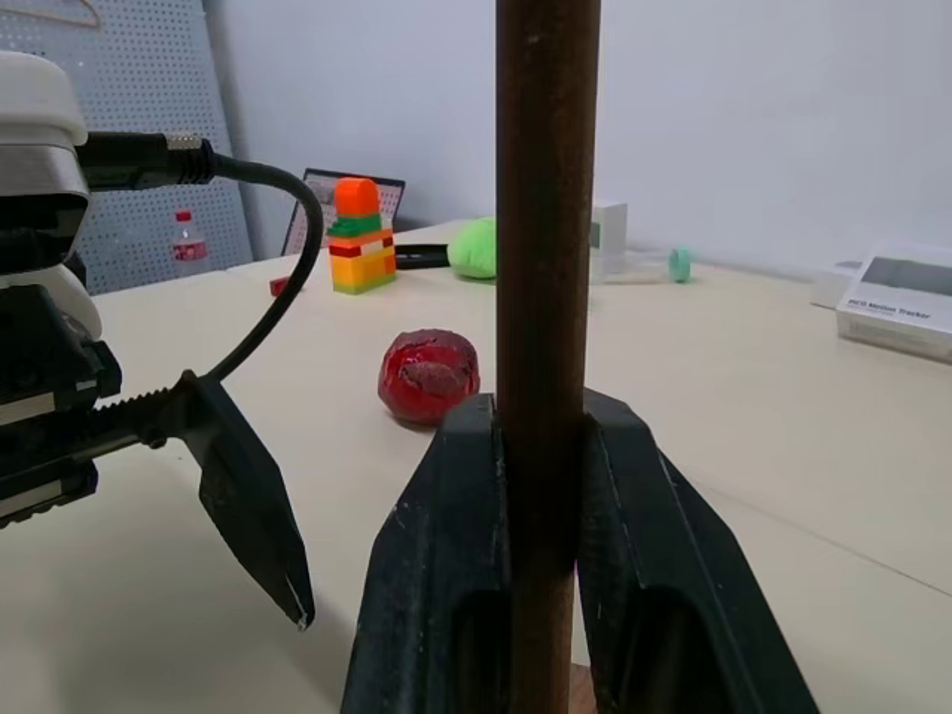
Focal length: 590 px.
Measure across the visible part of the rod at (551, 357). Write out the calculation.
Real size ≈ 1.2 cm
Endpoints: (497, 357), (585, 357)
Size in the image = 585 - 497 = 88 px
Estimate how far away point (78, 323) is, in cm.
15.7
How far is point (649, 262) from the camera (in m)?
0.639
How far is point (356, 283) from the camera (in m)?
0.606
